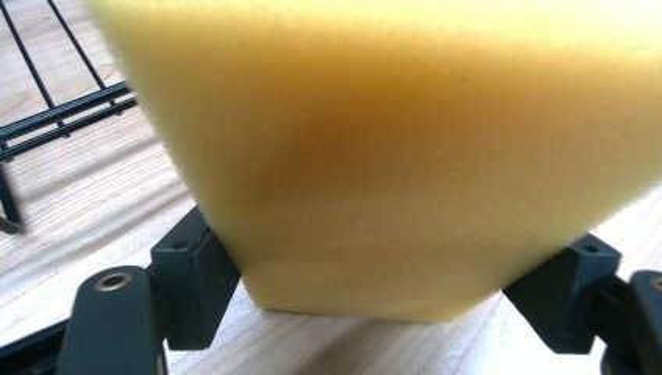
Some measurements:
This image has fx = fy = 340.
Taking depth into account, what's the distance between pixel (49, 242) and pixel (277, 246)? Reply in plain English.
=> The distance is about 12.2 centimetres.
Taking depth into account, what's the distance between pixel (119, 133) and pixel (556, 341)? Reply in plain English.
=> The distance is about 18.4 centimetres.
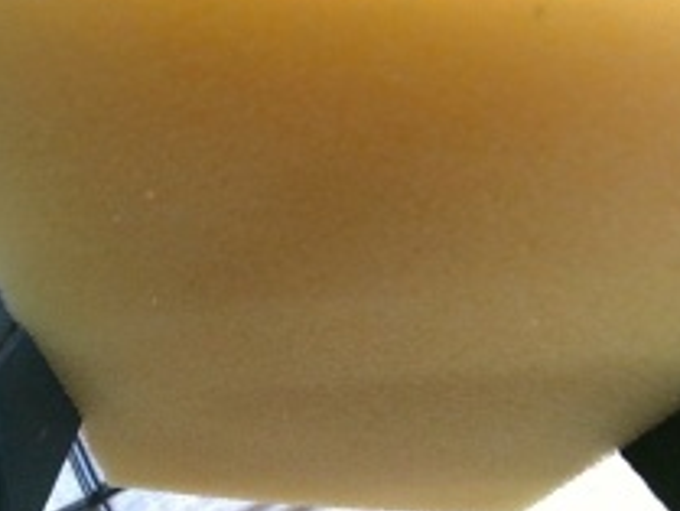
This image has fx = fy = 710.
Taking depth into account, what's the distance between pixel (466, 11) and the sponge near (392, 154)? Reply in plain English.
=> The distance is about 0.9 centimetres.
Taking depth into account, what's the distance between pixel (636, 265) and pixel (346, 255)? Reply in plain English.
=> The distance is about 1.8 centimetres.
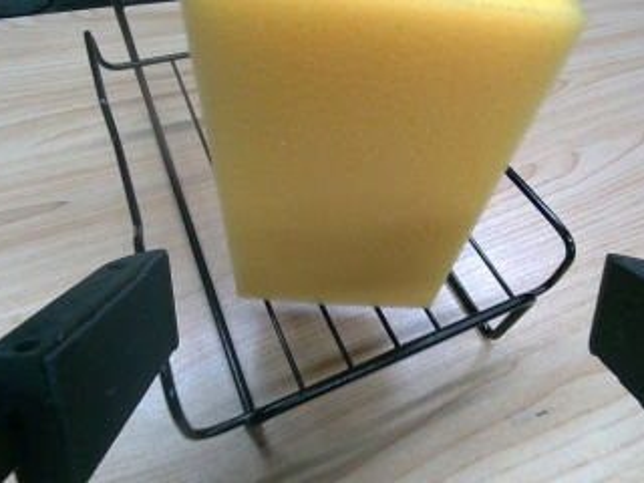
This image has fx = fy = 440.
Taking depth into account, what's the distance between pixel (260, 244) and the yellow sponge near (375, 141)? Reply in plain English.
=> The distance is about 4.8 centimetres.
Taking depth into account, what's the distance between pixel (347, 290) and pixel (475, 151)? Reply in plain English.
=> The distance is about 6.5 centimetres.
